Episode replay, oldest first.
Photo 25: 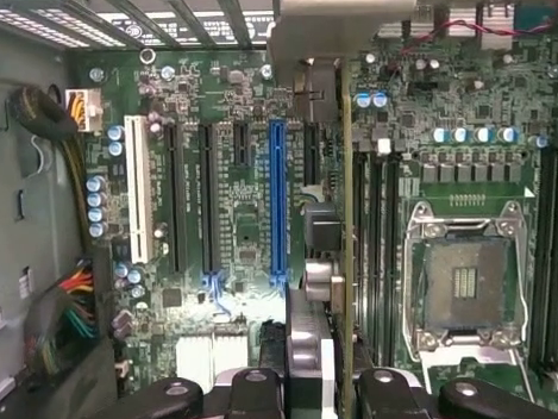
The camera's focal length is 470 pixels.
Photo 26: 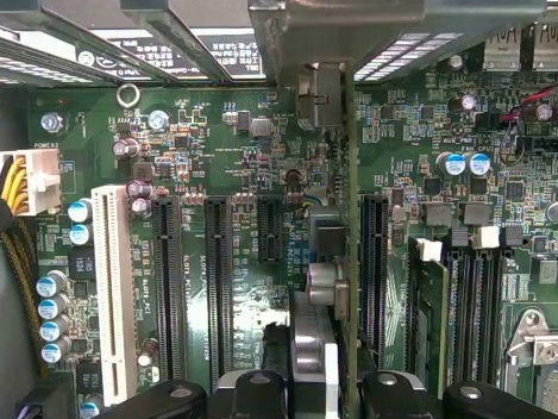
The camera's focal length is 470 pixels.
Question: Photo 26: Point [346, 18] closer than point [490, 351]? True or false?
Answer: true

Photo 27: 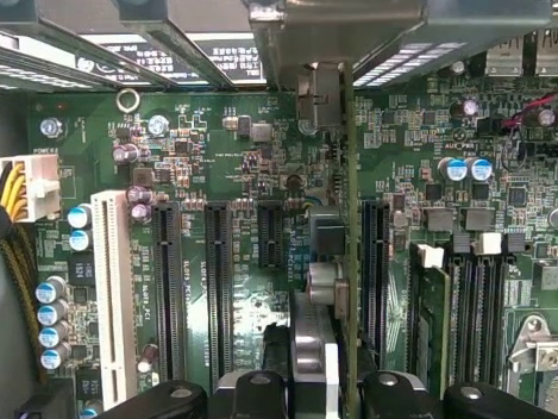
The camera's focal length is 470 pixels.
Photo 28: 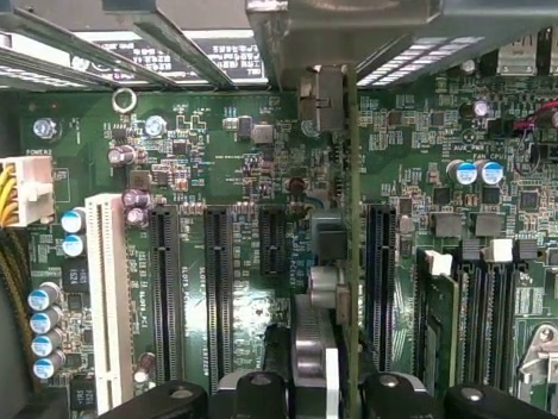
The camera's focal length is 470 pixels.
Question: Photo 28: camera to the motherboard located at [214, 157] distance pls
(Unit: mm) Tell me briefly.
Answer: About 175 mm from the camera.

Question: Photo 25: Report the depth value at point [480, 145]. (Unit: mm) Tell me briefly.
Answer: 277 mm.

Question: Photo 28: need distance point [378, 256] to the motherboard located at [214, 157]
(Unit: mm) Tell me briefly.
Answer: Looks like 71 mm.

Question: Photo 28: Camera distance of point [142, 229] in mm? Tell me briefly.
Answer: 178 mm from the camera.

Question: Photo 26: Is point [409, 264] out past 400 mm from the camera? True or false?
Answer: false

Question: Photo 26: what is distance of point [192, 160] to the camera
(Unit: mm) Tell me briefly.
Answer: Roughly 184 mm.

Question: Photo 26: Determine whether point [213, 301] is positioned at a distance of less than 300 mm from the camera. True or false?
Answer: true

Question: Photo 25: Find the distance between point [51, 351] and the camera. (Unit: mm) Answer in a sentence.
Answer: The camera is 228 mm from point [51, 351].

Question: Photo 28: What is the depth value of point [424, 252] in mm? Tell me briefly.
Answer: About 174 mm from the camera.

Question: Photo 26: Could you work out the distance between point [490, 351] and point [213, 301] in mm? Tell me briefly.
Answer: Estimated: 116 mm.

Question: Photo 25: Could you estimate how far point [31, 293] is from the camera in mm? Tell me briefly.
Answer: About 236 mm from the camera.

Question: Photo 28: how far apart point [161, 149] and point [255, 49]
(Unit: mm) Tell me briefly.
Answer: About 51 mm.

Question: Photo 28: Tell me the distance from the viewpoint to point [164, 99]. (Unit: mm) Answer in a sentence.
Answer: I'd say 172 mm.

